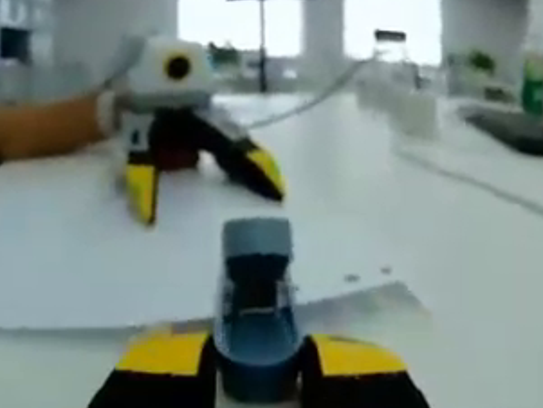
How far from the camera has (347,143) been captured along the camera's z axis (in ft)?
1.60

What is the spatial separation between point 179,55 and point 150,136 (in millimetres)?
73

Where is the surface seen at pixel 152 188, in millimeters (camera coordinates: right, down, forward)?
(-81, -10, 253)

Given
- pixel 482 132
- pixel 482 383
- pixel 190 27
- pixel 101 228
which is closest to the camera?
pixel 482 383

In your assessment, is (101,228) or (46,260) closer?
(46,260)

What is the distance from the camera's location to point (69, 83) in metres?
2.33

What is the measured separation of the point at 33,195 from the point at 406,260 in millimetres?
293

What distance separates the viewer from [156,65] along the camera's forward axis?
294 mm

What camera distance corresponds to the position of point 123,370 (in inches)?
3.19

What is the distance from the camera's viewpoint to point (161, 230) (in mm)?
235

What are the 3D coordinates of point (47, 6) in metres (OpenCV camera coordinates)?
(-2.136, -1.841, 2.848)

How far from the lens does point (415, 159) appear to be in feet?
1.34

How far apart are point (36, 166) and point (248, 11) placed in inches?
172.44

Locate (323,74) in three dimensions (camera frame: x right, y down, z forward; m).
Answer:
(0.633, -1.518, 4.348)

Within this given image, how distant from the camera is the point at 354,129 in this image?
1.947 feet

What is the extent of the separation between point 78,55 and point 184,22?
1.36 m

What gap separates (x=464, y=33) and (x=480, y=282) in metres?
5.61

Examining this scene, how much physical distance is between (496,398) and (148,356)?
11.3 centimetres

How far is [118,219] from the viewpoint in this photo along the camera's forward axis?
0.25 meters

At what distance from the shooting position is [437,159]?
0.41m

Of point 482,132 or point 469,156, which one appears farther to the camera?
point 482,132

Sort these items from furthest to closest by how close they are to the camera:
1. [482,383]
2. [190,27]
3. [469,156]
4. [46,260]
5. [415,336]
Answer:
1. [190,27]
2. [469,156]
3. [46,260]
4. [415,336]
5. [482,383]

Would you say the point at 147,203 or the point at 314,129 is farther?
the point at 314,129
